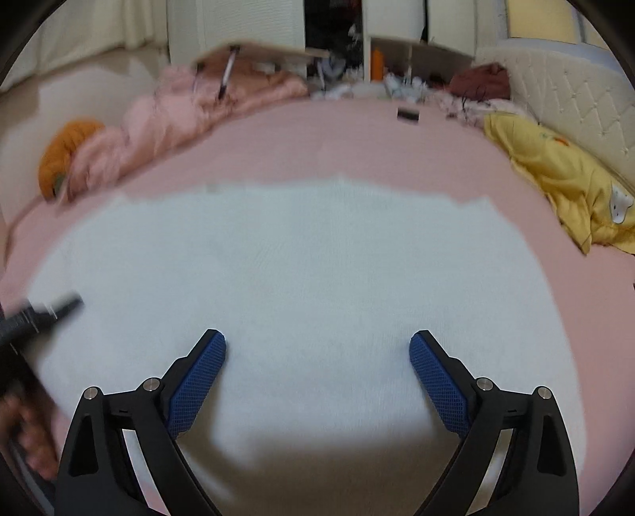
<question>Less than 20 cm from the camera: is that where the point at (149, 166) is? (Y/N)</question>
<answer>N</answer>
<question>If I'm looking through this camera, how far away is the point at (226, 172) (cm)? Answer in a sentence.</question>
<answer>Seen from the camera, the point at (226, 172) lies at a depth of 34.1 cm.</answer>
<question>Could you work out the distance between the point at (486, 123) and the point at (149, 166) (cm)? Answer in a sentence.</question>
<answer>The 3D distance between the point at (486, 123) and the point at (149, 166) comes to 94.2 cm.</answer>
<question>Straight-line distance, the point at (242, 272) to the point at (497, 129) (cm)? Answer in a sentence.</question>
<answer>The point at (242, 272) and the point at (497, 129) sit about 75.0 cm from each other.</answer>
